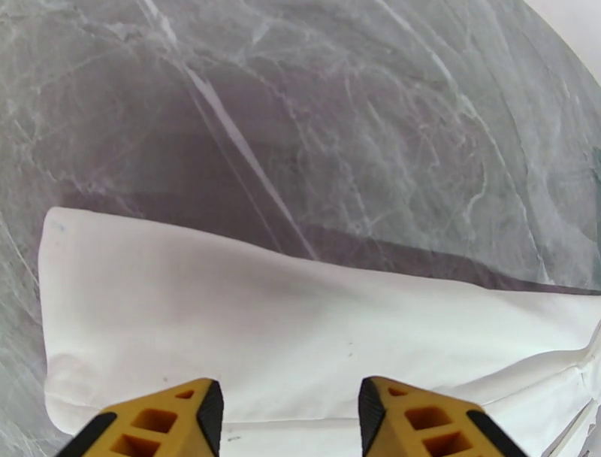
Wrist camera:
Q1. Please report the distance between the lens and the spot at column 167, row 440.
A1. ~5.5 cm.

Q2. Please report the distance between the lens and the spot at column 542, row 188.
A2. ~17.0 cm.

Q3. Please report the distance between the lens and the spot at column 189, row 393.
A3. ~7.8 cm.

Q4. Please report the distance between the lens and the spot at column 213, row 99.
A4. ~12.4 cm.

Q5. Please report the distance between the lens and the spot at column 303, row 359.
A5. ~13.1 cm.

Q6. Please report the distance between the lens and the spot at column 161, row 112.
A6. ~12.0 cm.

